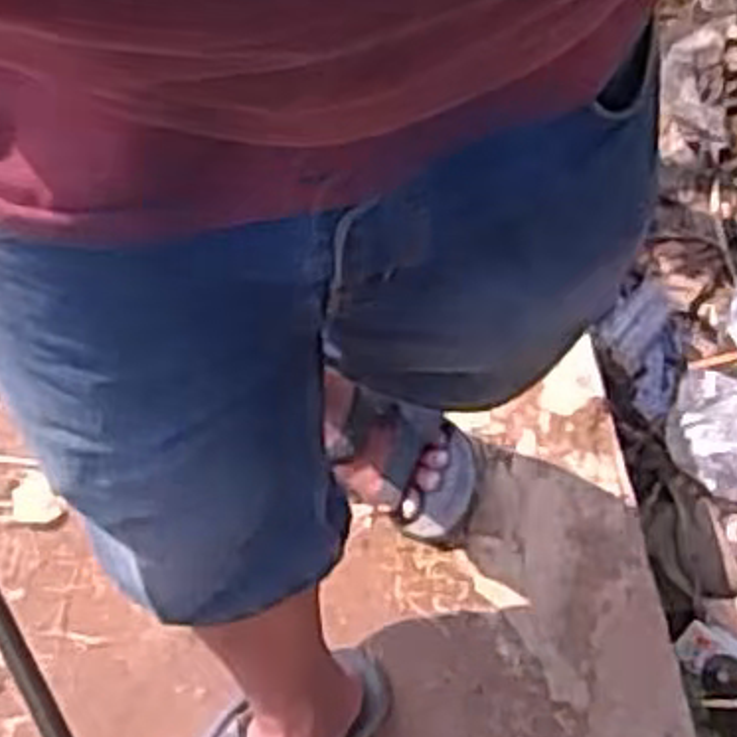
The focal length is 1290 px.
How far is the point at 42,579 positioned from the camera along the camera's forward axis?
121.7 centimetres

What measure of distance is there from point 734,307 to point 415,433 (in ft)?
2.80

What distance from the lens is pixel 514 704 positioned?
3.833 feet

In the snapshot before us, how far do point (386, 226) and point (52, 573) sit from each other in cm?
76.5

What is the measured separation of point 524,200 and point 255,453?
19.7 cm

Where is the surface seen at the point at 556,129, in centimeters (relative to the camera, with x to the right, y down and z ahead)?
(8.3, -10.6, 57.2)

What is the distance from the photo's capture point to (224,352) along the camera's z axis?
0.60m

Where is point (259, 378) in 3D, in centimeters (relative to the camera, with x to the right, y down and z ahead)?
(-5.2, 0.5, 61.4)

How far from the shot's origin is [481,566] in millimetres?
1206

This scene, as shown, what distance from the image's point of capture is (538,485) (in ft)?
4.09

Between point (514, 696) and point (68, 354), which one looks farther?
point (514, 696)

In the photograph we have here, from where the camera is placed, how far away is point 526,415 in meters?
1.27

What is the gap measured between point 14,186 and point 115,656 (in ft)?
2.54

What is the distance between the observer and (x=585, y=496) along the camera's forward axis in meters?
1.24

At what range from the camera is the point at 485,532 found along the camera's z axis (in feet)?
3.98

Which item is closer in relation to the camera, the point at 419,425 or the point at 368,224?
the point at 368,224

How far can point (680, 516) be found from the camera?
1.78m

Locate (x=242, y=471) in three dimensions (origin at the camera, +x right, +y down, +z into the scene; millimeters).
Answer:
(-67, 54, 682)

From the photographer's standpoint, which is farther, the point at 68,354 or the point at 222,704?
the point at 222,704

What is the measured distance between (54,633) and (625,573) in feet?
1.76

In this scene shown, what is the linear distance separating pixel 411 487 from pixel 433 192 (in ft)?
2.28
